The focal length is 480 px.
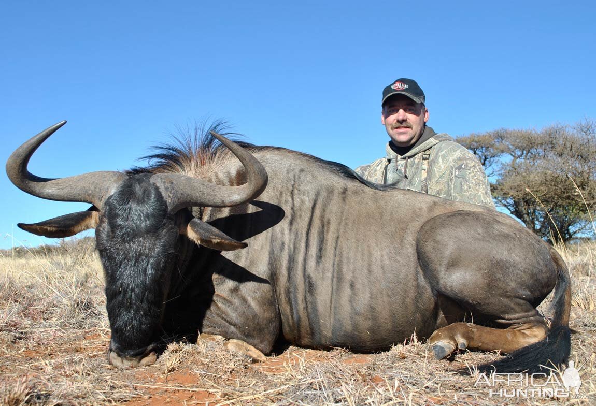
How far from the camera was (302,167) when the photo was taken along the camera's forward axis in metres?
4.46

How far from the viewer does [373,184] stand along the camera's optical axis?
4.52 m

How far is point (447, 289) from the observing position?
3740 millimetres

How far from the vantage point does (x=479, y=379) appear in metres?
2.88

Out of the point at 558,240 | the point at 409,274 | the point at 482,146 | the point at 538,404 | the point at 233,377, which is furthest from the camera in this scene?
the point at 482,146

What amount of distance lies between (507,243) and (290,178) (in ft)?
6.23

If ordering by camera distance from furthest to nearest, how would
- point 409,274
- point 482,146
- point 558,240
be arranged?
point 482,146, point 558,240, point 409,274

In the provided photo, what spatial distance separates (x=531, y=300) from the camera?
3826 millimetres

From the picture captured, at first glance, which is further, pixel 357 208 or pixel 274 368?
pixel 357 208

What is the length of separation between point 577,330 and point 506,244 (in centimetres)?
116

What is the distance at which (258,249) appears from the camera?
3.98m

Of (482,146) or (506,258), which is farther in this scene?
(482,146)

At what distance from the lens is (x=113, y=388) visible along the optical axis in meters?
2.93

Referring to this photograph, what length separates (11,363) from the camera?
11.4ft

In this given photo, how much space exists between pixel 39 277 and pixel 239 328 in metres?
4.00

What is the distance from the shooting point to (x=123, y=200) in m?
3.40

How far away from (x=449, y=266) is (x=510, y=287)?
50 centimetres

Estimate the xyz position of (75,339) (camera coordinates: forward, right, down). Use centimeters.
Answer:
(421, -197, 121)

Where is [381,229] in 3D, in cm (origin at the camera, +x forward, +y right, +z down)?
(410, 71, 22)

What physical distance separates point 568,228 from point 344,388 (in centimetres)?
1694

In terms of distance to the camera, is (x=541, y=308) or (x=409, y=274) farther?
(x=541, y=308)

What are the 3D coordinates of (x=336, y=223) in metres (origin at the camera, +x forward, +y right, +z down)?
(4.20, 0.34, 0.18)

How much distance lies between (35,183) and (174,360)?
5.73 ft
